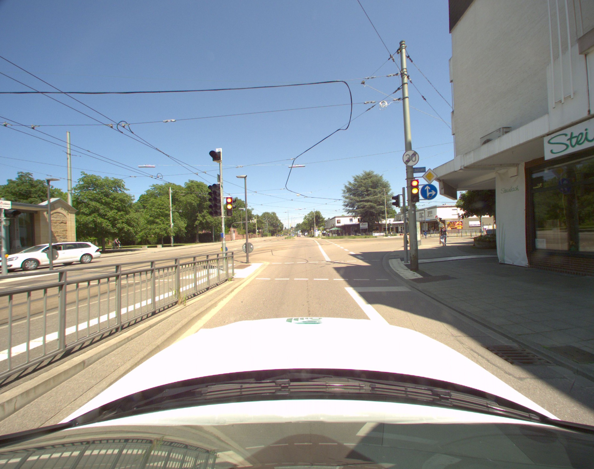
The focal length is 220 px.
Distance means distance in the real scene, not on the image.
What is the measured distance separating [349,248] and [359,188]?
43.8 meters

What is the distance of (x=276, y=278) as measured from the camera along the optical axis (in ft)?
25.4

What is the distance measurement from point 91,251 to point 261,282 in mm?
14880

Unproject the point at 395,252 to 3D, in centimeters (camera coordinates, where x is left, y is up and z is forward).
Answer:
(-623, -129, 1472)

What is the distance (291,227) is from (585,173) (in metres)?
60.2

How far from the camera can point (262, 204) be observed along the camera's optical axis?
28.1m

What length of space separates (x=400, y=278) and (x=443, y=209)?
57209 millimetres

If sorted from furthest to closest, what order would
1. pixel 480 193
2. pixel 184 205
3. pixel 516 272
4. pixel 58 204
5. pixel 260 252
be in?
1. pixel 184 205
2. pixel 58 204
3. pixel 260 252
4. pixel 480 193
5. pixel 516 272

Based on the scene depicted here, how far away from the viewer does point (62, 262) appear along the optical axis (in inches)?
526

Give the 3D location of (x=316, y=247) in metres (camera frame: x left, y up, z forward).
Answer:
(-1.61, -1.49, 23.72)

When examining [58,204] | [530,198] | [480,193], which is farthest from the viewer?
[58,204]

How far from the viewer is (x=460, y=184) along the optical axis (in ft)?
32.1

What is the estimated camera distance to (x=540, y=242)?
6.72 metres

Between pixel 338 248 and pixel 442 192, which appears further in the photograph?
pixel 338 248

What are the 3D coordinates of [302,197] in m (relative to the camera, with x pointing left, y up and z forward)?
(-0.12, 3.93, 25.03)

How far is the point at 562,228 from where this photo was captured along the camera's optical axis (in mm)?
6427

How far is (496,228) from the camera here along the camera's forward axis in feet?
26.1

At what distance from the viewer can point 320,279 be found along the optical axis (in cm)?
752

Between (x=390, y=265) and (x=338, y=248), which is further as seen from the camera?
(x=338, y=248)

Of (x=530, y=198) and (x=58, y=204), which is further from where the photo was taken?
(x=58, y=204)

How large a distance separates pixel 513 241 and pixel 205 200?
5241 cm

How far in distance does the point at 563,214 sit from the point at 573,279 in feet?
8.54

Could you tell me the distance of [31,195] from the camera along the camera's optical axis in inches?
1036
